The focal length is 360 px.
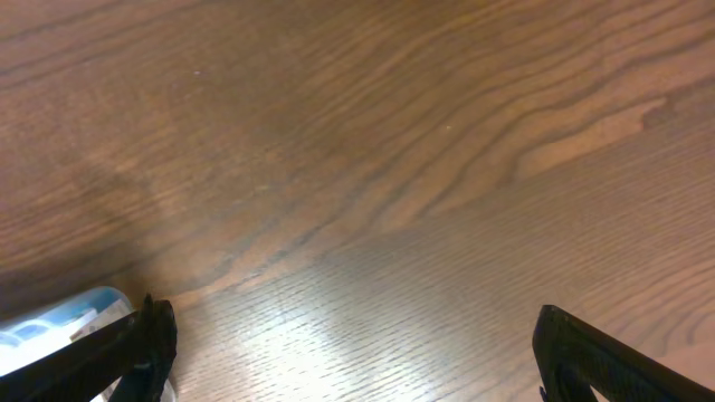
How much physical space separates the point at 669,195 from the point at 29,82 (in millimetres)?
469

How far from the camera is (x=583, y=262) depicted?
10.94 inches

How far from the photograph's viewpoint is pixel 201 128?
25.4cm

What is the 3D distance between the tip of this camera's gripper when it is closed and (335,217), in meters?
0.174

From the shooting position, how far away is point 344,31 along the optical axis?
0.816 feet

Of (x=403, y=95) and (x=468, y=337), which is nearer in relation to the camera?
(x=403, y=95)

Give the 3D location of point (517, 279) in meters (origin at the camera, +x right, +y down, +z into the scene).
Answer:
(0.126, 0.062, 0.278)

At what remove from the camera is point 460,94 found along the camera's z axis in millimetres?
258

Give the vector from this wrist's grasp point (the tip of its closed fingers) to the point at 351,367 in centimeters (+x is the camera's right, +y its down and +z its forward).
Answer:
(-0.2, 9.7, 18.8)

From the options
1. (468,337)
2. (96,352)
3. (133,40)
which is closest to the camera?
(96,352)

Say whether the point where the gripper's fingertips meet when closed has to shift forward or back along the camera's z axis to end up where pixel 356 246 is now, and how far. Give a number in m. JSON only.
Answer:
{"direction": "forward", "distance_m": 0.175}

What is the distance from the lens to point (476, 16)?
0.251 metres

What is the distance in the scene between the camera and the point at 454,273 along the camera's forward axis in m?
0.275

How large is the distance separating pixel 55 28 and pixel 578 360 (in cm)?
33.3

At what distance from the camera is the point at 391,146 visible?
0.856 feet

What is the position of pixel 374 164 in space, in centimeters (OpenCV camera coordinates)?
(1.5, -2.5, 26.2)

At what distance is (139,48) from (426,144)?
0.209m

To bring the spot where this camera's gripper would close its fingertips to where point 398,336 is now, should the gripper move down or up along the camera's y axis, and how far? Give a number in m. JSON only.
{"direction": "down", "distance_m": 0.072}

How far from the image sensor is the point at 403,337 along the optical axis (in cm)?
28.1

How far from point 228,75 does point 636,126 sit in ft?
0.976

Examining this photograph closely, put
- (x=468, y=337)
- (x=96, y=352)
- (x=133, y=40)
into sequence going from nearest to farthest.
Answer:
(x=96, y=352)
(x=133, y=40)
(x=468, y=337)

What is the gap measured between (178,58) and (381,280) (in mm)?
214

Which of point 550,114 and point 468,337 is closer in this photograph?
point 550,114

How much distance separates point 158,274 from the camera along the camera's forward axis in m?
0.268

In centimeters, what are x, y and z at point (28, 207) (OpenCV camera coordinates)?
(-23.3, 0.5, 25.7)

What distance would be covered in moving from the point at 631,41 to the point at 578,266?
168 mm
